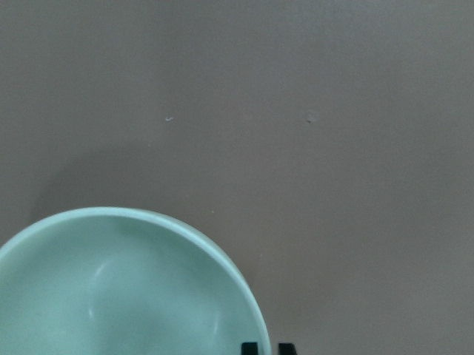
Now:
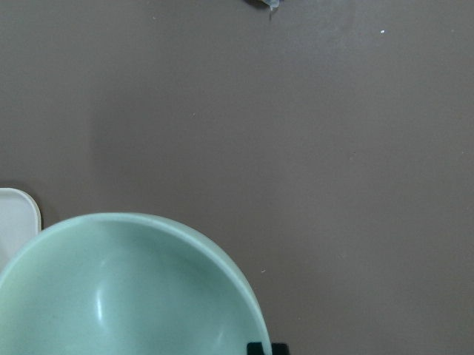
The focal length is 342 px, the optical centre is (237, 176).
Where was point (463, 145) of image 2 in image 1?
out of view
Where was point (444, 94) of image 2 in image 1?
out of view
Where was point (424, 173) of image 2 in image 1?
out of view
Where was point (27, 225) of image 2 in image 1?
out of view
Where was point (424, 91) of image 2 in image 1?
out of view
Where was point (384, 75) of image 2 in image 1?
out of view
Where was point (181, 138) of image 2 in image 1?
out of view
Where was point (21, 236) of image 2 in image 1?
out of view
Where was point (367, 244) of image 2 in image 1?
[361, 106]
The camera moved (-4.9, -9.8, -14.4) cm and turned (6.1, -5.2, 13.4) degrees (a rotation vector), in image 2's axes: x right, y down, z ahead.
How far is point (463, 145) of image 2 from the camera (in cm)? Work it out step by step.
Match in image 1: out of view, so can't triangulate
Depth by eye ~ 31.1 cm
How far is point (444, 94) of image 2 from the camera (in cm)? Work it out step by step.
Match in image 1: out of view, so can't triangulate
Depth by eye ~ 31.2 cm
